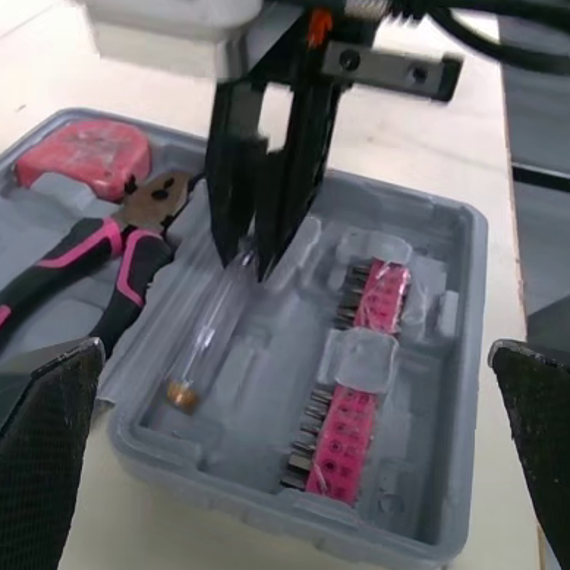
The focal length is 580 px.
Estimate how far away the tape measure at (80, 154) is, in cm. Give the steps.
Real span ≈ 6.4 cm
Edge pixels: (30, 146), (150, 167)
Apparent span = √((150 − 30)² + (167 − 146)²) = 122 px
Depth = focal length × real span ÷ apparent span = 580 × 6.4 ÷ 122 = 30.4 cm
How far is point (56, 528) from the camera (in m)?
0.078
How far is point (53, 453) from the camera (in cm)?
7.8
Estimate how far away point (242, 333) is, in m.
0.233
